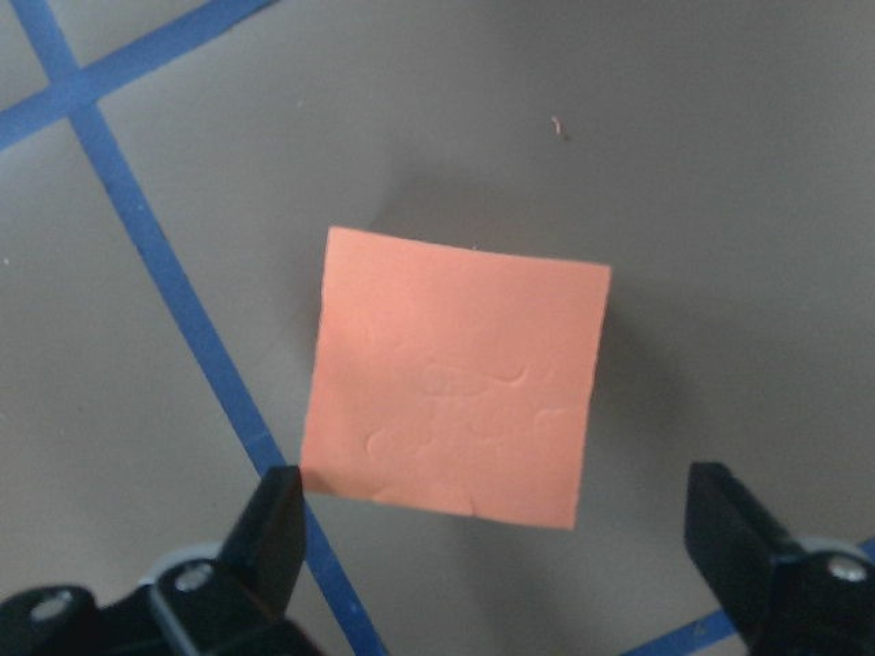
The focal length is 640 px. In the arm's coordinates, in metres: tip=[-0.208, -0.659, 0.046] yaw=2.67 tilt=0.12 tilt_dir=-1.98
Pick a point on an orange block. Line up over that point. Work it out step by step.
Orange block: pixel (457, 351)
Spot straight below the gripper: (494, 480)
Error right in the picture ≈ -0.008 m
Error up in the picture ≈ 0.035 m
Picture right, in the arm's axes = (cos(yaw), sin(yaw)) = (cos(2.67), sin(2.67)) = (-0.891, 0.454)
Picture up, in the arm's axes = (-sin(yaw), cos(yaw)) = (-0.454, -0.891)
Move = error right · picture right + error up · picture up = -0.008 · (-0.891, 0.454) + 0.035 · (-0.454, -0.891) = (-0.009, -0.035) m
Target = tip + move = (-0.208, -0.659) + (-0.009, -0.035) = (-0.217, -0.694) m
Distance to move = √((-0.009)² + (-0.035)²) = 0.036 m
Lined up before moving (within 0.02 m)? 0.036 ≥ 0.02, so no
